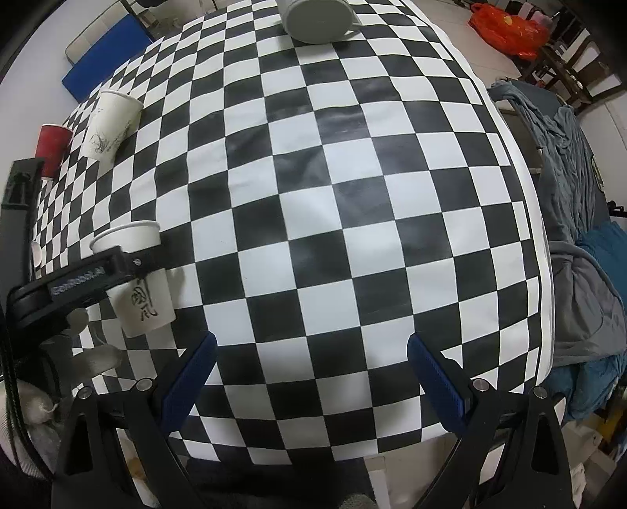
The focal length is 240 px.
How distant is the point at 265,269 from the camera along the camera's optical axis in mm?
196

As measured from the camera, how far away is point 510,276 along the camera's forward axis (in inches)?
6.77

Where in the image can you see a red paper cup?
[53,146]

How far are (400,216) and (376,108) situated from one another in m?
0.110

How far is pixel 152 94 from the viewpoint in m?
0.220

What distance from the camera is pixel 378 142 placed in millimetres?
188

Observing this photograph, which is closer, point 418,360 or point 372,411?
point 418,360

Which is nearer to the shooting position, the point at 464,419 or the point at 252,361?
the point at 464,419

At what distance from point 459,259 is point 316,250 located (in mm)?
123

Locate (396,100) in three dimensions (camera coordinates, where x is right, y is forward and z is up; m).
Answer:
(0.084, 0.186, 0.162)

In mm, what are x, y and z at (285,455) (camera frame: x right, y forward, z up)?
(-26, 189, -193)

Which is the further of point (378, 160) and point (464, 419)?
point (378, 160)

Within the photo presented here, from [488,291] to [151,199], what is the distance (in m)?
0.346

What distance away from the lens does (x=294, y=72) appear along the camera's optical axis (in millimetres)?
198

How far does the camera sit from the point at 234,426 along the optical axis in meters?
0.196

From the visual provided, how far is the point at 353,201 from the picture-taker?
189 mm

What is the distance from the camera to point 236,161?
0.658 feet

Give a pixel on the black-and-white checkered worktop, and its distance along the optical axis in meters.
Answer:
(332, 219), 0.191 meters

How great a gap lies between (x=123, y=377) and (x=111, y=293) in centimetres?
16.0
